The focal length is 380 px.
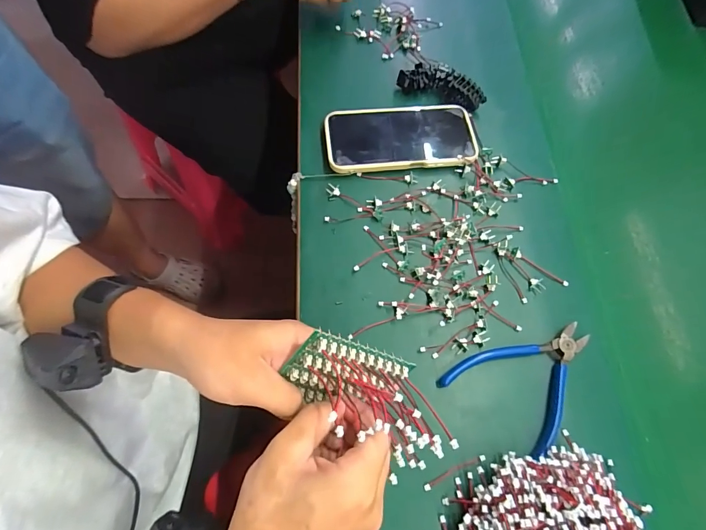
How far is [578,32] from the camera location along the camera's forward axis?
1.11 meters

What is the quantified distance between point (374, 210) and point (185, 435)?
0.33 metres

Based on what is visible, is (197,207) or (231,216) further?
(231,216)

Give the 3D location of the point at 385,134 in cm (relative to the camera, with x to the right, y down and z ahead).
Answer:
(3.7, -14.9, 43.9)

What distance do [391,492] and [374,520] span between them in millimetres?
110

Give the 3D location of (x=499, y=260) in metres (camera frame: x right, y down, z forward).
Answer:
(0.154, -0.005, 0.406)

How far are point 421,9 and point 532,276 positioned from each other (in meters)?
0.52

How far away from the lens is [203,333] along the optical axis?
256 millimetres

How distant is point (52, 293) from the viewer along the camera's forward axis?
0.32 m

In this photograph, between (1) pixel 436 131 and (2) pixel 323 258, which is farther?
(1) pixel 436 131

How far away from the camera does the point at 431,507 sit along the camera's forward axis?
318 mm

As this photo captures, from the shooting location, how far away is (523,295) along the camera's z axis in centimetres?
39.2

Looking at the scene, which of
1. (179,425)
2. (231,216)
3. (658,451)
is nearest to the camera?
(179,425)

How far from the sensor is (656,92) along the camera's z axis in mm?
659

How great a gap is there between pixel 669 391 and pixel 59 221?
114.3 centimetres

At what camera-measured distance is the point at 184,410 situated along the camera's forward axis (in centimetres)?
45.1

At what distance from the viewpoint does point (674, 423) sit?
0.85 meters

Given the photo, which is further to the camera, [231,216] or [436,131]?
[231,216]

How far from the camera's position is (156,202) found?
1.21m

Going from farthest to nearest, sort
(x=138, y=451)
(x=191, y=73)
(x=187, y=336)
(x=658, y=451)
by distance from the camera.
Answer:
1. (x=658, y=451)
2. (x=191, y=73)
3. (x=138, y=451)
4. (x=187, y=336)

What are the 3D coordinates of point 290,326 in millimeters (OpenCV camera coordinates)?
(-43, 42, 267)

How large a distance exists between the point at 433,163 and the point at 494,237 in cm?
10.5

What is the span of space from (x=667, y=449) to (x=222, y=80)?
1.14 m
